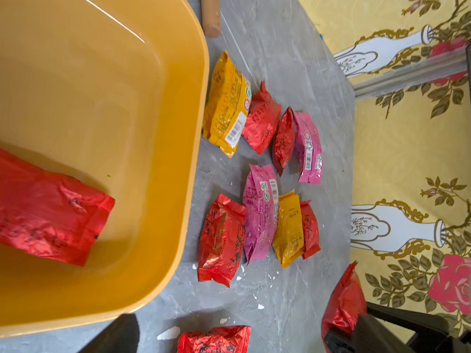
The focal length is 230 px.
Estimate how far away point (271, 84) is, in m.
0.406
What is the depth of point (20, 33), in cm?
16.9
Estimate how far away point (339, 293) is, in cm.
19.0
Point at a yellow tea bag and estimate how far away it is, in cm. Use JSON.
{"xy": [287, 241], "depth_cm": 36.9}
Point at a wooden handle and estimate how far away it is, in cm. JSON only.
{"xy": [211, 23], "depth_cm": 28.2}
